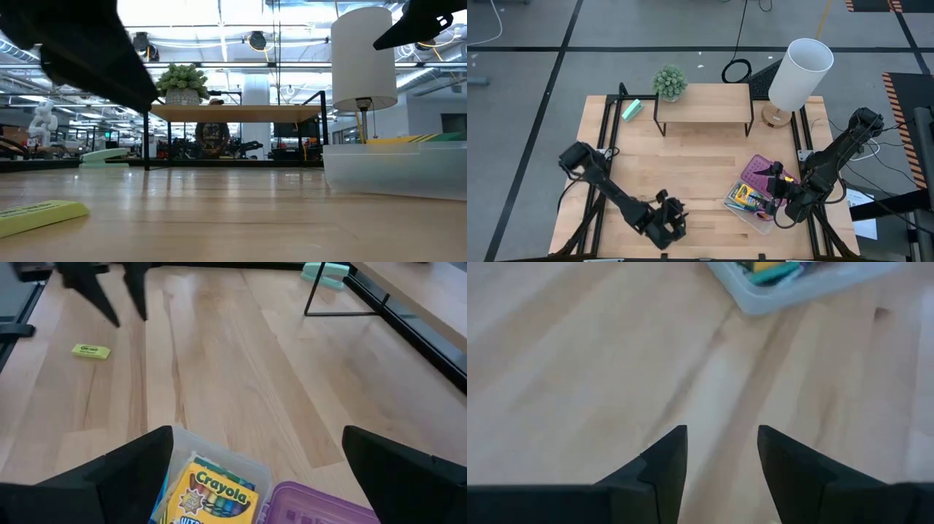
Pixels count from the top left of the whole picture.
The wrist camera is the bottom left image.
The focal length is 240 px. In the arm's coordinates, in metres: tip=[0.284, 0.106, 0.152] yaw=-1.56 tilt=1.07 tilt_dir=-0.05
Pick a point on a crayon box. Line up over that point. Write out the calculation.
Crayon box: pixel (215, 497)
Spot straight below the gripper: (230, 507)
Offset right in the image ≈ -0.013 m
Offset up in the image ≈ 0.008 m
Image right, in the arm's axes = (cos(yaw), sin(yaw)) = (cos(-1.56), sin(-1.56)) = (0.011, -1.000)
Image up, in the arm's axes = (-sin(yaw), cos(yaw)) = (1.000, 0.011)
Move = offset right * image right + offset up * image up = -0.013 * (0.011, -1.000) + 0.008 * (1.000, 0.011) = (0.008, 0.013) m
Target = tip + move = (0.284, 0.106) + (0.008, 0.013) = (0.292, 0.119) m
Length of the move = sqrt(0.008^2 + 0.013^2) = 0.015 m
Lined up before the move (within 0.02 m)? 0.015 < 0.02, so yes
